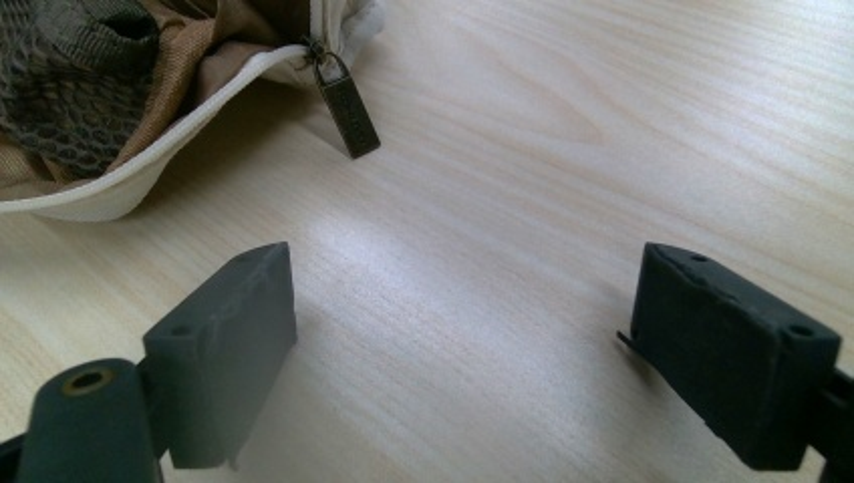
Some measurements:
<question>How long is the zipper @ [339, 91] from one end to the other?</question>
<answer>3.4 cm</answer>
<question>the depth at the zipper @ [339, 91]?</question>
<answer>12.5 cm</answer>
